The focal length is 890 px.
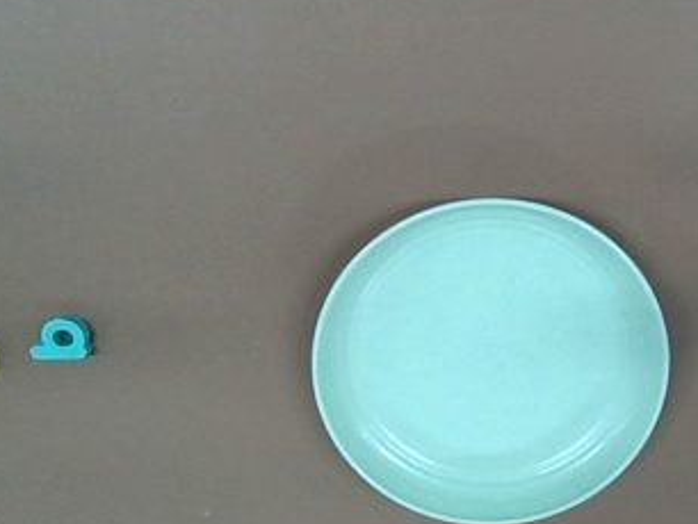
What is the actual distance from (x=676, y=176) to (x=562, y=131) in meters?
0.068

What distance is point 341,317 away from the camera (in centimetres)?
49.8

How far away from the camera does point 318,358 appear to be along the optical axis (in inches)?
19.59

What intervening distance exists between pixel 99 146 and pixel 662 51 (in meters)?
0.305

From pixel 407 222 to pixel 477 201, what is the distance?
0.127 ft

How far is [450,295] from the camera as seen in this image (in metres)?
0.496

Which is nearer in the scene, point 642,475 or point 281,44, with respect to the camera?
point 281,44

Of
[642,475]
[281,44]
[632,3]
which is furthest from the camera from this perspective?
[642,475]

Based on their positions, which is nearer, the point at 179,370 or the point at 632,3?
the point at 632,3

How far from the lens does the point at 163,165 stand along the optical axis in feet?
1.643

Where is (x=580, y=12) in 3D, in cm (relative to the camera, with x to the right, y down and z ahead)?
(11.9, -13.0, 44.4)

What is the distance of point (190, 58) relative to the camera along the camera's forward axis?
0.481 metres

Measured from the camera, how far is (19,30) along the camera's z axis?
49.0 cm

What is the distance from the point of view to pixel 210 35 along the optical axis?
47.6 cm

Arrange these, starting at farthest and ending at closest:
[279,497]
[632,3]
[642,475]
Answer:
[279,497], [642,475], [632,3]

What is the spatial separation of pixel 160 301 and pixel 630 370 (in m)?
0.270

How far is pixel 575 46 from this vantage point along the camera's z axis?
44.9 centimetres

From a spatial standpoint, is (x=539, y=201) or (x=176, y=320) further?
(x=176, y=320)

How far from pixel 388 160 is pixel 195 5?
126mm

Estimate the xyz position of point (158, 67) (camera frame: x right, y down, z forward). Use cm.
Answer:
(-9.7, -10.2, 48.5)

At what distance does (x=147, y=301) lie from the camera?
0.527 metres

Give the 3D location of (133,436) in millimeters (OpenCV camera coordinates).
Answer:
(-126, 104, 555)

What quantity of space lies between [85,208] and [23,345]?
93 millimetres
